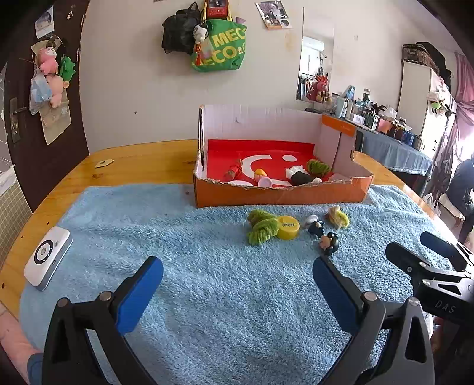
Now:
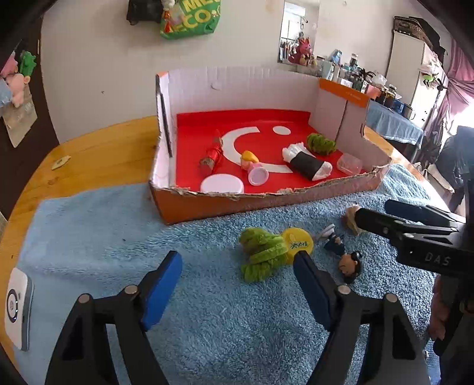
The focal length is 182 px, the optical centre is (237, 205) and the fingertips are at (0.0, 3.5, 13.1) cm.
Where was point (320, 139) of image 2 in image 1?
[316, 163]
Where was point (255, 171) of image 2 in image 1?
[262, 179]
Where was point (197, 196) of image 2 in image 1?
[223, 185]
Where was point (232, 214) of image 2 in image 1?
[244, 204]
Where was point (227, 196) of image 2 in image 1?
[242, 186]
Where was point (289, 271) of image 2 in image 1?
[281, 243]
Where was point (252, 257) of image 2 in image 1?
[255, 225]
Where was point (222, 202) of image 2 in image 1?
[238, 192]
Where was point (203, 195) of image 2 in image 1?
[227, 184]
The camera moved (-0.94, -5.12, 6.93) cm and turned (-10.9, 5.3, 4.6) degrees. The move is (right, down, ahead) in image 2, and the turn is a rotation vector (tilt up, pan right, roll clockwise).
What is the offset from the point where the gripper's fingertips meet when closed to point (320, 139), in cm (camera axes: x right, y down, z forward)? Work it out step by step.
Match in image 1: (316, 163)
Lens distortion: large, but it mostly cancels out here
Corrected for the turn = (316, 163) rotated by (10.9, -5.3, -4.6) degrees = (296, 121)
Parallax in x = 296 − 320 = -24 px
Pixels from centre = 296 − 237 = 59 px
Depth = (focal length × move right − pixels from centre × move ahead) ÷ parallax = (182 × (-0.94) − 59 × 6.93) ÷ (-24) = (-171.08 − 408.87) ÷ (-24) = -579.95 ÷ (-24) = 24.2 cm
Right of the camera ≈ 12.5 cm
Down from the camera ≈ -10.1 cm
Offset = (right, down, depth) − fingertips = (12.5, -10.1, 24.2) − (0.0, 3.5, 13.1) = (12.5, -13.6, 11.1) cm
If I closed now, would that point be between the fingertips? no
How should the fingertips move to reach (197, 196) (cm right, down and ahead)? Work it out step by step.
Match in image 1: (223, 185)
Lens distortion: small
Corrected for the turn = (223, 185) rotated by (10.9, -5.3, -4.6) degrees = (202, 150)
Parallax in y = 150 − 196 = -46 px
Pixels from centre = 150 − 205 = -55 px
Depth = (focal length × move down − pixels from centre × move ahead) ÷ parallax = (182 × (-5.12) − (-55) × 6.93) ÷ (-46) = (-931.84 − (-381.15)) ÷ (-46) = -550.69 ÷ (-46) = 12.0 cm
Right of the camera = (x − centre x) × depth ÷ focal length = (197 − 237) × 12.0 ÷ 182 = -2.6 cm
Down from the camera = (y − centre y) × depth ÷ focal length = (196 − 205) × 12.0 ÷ 182 = -0.6 cm
Offset = (right, down, depth) − fingertips = (-2.6, -0.6, 12.0) − (0.0, 3.5, 13.1) = (-2.6, -4.1, -1.1) cm
If I closed now, would that point be between the fingertips? no
